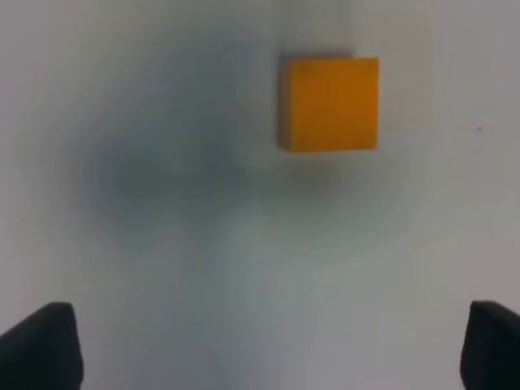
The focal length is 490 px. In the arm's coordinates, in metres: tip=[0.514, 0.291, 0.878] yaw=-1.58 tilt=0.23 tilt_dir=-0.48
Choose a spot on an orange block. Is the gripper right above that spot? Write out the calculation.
Orange block: pixel (329, 99)
Spot straight below the gripper: (242, 202)
Gap right in the image ≈ 0.039 m
Gap up in the image ≈ 0.053 m
Image right, in the arm's axes = (cos(yaw), sin(yaw)) = (cos(-1.58), sin(-1.58)) = (-0.009, -1.000)
Image up, in the arm's axes = (-sin(yaw), cos(yaw)) = (1.000, -0.009)
Move = gap right × image right + gap up × image up = 0.039 × (-0.009, -1.000) + 0.053 × (1.000, -0.009) = (0.053, -0.039) m
Goal = tip + move = (0.514, 0.291) + (0.053, -0.039) = (0.567, 0.252) m
Length of the move = √(0.053² + (-0.039)²) = 0.066 m
Lined up (within 0.02 m)? 0.066 ≥ 0.02, so no
